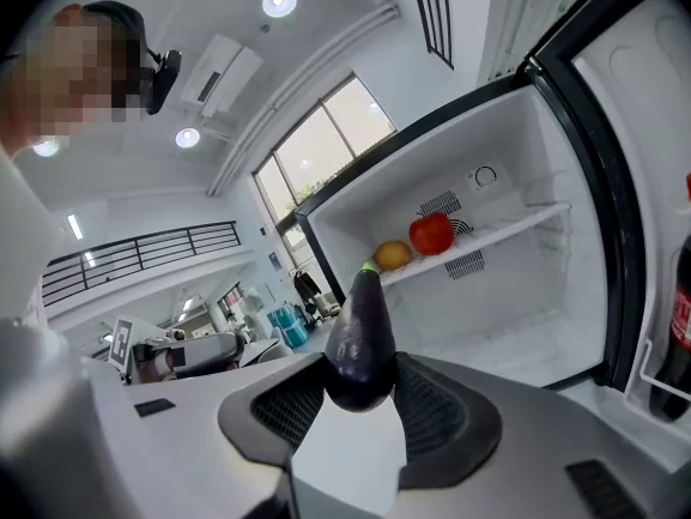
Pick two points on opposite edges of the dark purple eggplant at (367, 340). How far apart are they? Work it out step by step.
Actual span ~ 3.8 cm
Endpoints: (328, 340), (394, 340)
Span in the image = 394 - 328 = 66 px
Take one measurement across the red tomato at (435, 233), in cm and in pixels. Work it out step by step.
Actual span ~ 7.1 cm
Endpoints: (412, 241), (452, 228)
Span in the image = sqrt((452 - 412)**2 + (241 - 228)**2) = 42 px
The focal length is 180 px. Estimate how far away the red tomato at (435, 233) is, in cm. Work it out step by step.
Depth = focal length * actual span / span in the image = 180 * 7.1 / 42 = 30.4 cm
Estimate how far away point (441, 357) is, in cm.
38.5
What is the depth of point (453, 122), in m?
0.167
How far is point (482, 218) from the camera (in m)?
0.343
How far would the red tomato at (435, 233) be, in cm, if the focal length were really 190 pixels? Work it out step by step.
Depth = focal length * actual span / span in the image = 190 * 7.1 / 42 = 32.1 cm
